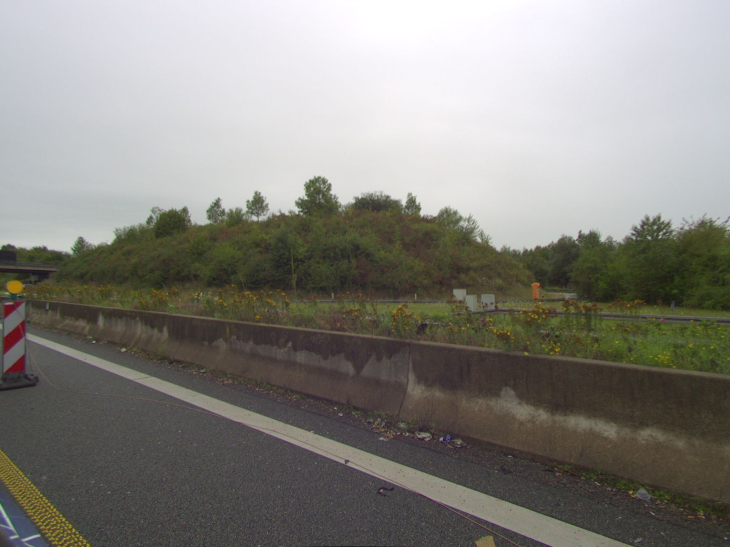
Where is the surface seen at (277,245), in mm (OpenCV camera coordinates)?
(-11245, -3571, 58073)

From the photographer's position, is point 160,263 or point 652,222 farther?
point 160,263

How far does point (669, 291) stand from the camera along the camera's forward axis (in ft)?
119

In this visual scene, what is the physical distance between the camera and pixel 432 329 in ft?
18.6

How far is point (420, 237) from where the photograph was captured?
69162mm

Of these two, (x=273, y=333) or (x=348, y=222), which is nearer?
(x=273, y=333)

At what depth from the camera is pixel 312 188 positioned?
3033 inches

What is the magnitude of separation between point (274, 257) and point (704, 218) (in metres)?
43.4

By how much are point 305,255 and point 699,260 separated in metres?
42.1

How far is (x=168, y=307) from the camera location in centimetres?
1004

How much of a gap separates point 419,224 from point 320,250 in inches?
907

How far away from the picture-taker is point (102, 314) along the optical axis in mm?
11255

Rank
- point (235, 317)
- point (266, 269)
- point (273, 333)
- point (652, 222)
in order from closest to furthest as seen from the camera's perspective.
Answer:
point (273, 333)
point (235, 317)
point (652, 222)
point (266, 269)

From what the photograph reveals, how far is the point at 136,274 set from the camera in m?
77.4

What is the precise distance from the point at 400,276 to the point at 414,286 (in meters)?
2.47

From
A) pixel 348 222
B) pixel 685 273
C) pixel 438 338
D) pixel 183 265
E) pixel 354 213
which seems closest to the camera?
pixel 438 338

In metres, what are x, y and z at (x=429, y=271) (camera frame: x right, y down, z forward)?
(8.67, -0.22, 62.04)

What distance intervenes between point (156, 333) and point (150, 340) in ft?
0.87

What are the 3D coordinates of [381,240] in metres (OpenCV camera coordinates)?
(2.37, -4.60, 65.68)

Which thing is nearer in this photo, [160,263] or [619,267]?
[619,267]

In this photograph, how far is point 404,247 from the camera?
69.1m

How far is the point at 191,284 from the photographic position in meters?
65.2

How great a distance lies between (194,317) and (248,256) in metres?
56.3
